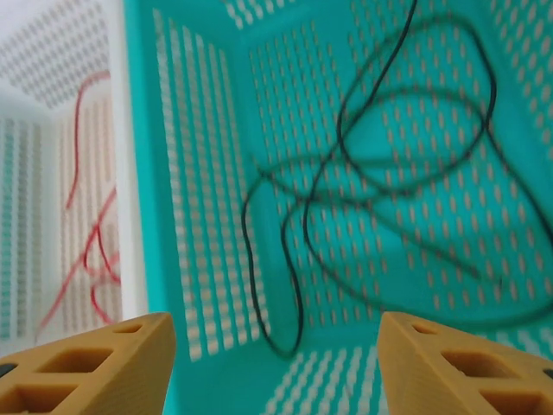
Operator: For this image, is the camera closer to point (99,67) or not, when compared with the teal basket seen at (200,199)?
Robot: no
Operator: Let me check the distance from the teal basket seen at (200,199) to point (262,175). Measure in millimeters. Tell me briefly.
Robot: Measured point to point, the teal basket seen at (200,199) and point (262,175) are 71 millimeters apart.
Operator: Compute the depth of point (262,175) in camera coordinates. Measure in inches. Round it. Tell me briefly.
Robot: The camera is separated from point (262,175) by 12 inches.
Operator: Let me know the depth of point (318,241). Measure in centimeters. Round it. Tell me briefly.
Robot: Seen from the camera, point (318,241) lies at a depth of 27 centimeters.
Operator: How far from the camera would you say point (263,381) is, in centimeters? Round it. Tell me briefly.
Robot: Measured from the camera, point (263,381) is 22 centimeters away.
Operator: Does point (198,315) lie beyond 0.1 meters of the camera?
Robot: yes
